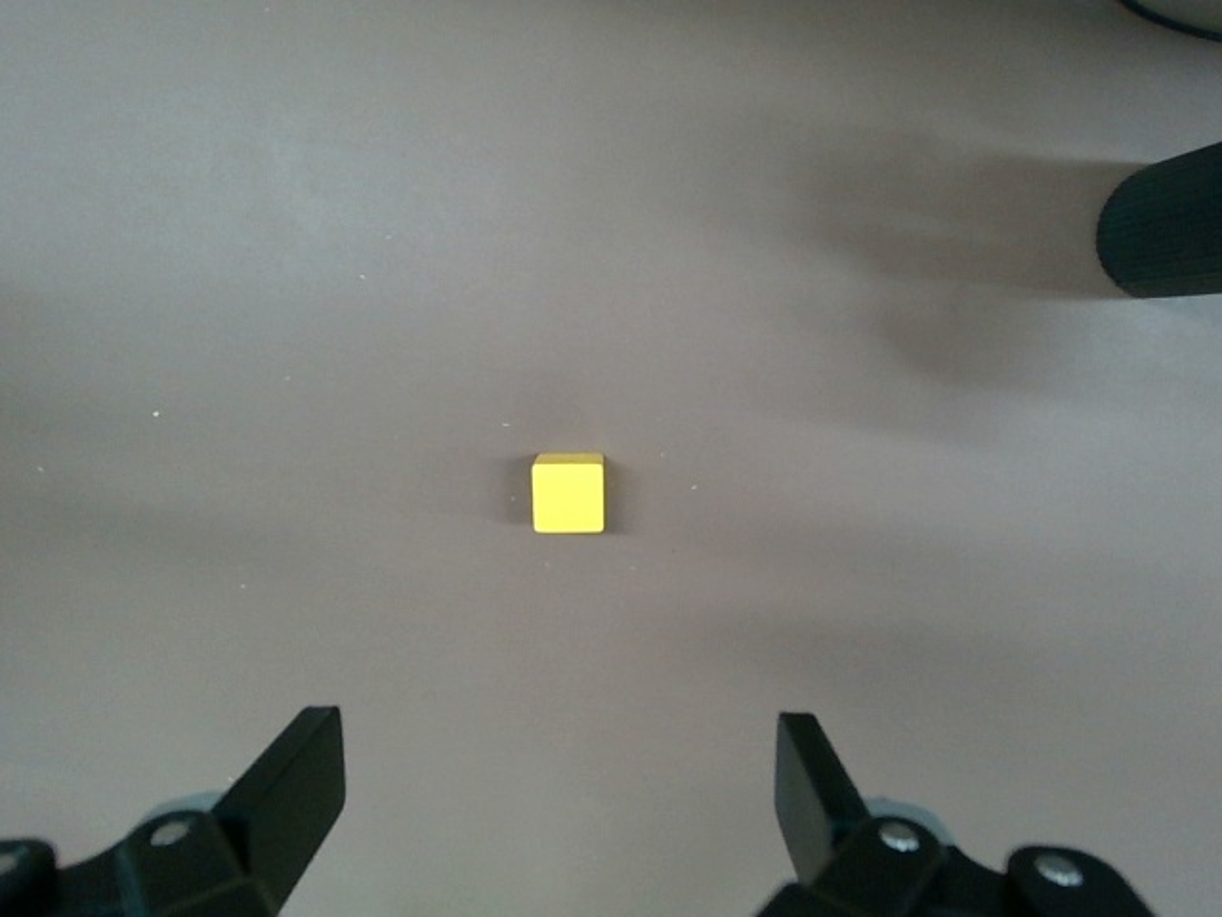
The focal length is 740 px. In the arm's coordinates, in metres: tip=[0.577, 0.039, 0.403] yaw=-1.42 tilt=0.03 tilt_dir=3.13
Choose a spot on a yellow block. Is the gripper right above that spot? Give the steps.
Yellow block: at (566, 478)
Spot straight below the gripper: (597, 475)
Offset right in the picture ≈ -0.023 m
Offset up in the picture ≈ -0.002 m
Picture right, in the arm's axes = (cos(yaw), sin(yaw)) = (cos(-1.42), sin(-1.42)) = (0.150, -0.989)
Picture up, in the arm's axes = (-sin(yaw), cos(yaw)) = (0.989, 0.150)
Move = offset right × picture right + offset up × picture up = -0.023 × (0.150, -0.989) + (-0.002) × (0.989, 0.150) = (-0.005, 0.022) m
Goal = tip + move = (0.577, 0.039) + (-0.005, 0.022) = (0.572, 0.061) m
Length of the move = √((-0.005)² + 0.022²) = 0.023 m
Lined up (within 0.02 m)? 0.023 ≥ 0.02, so no
